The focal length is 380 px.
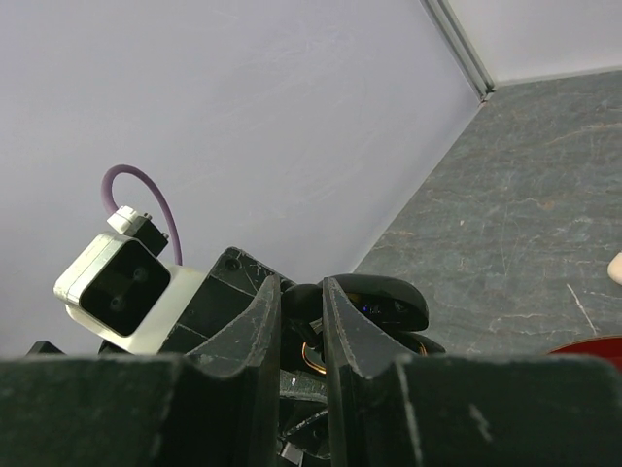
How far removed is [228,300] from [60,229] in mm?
519

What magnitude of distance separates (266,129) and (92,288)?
54.8 cm

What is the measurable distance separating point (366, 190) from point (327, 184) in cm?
9.5

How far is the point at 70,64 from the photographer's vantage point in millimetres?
540

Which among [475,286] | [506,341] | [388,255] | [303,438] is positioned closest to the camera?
[303,438]

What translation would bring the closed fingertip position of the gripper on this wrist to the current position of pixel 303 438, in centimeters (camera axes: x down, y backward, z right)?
(8.0, -3.7, -0.1)

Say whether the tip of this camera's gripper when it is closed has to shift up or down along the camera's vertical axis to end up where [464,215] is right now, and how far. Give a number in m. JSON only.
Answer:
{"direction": "up", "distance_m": 0.052}

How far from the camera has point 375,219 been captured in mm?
822

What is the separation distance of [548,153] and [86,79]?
704 mm

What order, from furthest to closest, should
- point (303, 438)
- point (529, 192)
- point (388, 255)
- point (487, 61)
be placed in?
point (487, 61) > point (388, 255) > point (529, 192) > point (303, 438)

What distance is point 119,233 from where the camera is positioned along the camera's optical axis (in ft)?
0.642

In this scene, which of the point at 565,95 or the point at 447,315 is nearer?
the point at 447,315

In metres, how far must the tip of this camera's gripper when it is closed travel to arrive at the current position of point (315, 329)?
0.021

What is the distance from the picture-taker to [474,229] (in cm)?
59.0

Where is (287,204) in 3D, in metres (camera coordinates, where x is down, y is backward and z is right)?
(-0.057, -0.731, -0.042)

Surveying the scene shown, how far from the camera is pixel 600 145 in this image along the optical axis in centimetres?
52.6

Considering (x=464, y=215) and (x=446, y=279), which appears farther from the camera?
(x=464, y=215)

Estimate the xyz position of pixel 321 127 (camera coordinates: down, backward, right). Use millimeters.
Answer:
(-202, -721, 23)

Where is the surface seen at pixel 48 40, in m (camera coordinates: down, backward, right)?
(-0.270, -0.524, -0.364)

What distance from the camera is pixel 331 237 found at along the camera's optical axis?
2.592 feet

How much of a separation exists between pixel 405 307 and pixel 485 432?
113 millimetres

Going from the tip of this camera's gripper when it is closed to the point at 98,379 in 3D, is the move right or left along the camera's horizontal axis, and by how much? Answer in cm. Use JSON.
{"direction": "left", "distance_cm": 1.6}

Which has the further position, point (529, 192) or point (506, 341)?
point (529, 192)

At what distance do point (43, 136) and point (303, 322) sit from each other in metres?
0.580

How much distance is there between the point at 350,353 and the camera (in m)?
0.078

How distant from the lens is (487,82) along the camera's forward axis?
2.696 ft

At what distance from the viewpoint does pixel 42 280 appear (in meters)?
0.592
